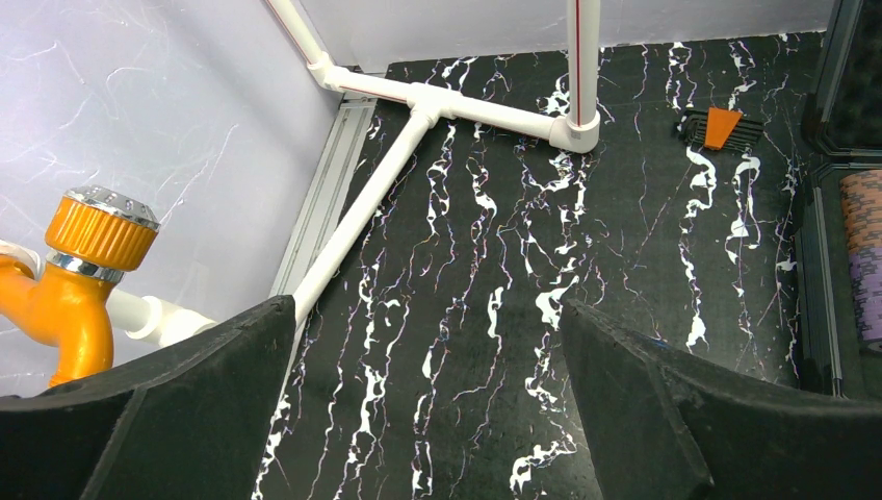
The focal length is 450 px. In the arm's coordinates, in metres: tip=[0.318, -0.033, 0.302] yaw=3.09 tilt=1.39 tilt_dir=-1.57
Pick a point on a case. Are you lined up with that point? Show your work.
Case: at (833, 208)
Spot straight below the gripper: (511, 427)
Gap right in the image ~ 0.272 m
Gap up in the image ~ 0.145 m
Image right, in the arm's axes = (cos(yaw), sin(yaw)) = (cos(3.09), sin(3.09)) = (-0.999, 0.052)
Image up, in the arm's axes = (-sin(yaw), cos(yaw)) = (-0.052, -0.999)
Move = gap right * image right + gap up * image up = 0.272 * (-0.999, 0.052) + 0.145 * (-0.052, -0.999) = (-0.279, -0.131) m
Goal = tip + move = (0.318, -0.033) + (-0.279, -0.131) = (0.039, -0.164) m
Distance to move = sqrt((-0.279)**2 + (-0.131)**2) = 0.308 m
Lined up (within 0.02 m)? 0.308 >= 0.02, so no
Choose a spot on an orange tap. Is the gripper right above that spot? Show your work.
Orange tap: at (83, 261)
Spot straight below the gripper: (511, 427)
Gap right in the image ~ -0.145 m
Gap up in the image ~ 0.030 m
Image right, in the arm's axes = (cos(yaw), sin(yaw)) = (cos(3.09), sin(3.09)) = (-0.999, 0.052)
Image up, in the arm's axes = (-sin(yaw), cos(yaw)) = (-0.052, -0.999)
Move = gap right * image right + gap up * image up = -0.145 * (-0.999, 0.052) + 0.030 * (-0.052, -0.999) = (0.143, -0.038) m
Goal = tip + move = (0.318, -0.033) + (0.143, -0.038) = (0.461, -0.071) m
Distance to move = sqrt(0.143**2 + (-0.038)**2) = 0.148 m
Lined up (within 0.02 m)? 0.148 >= 0.02, so no
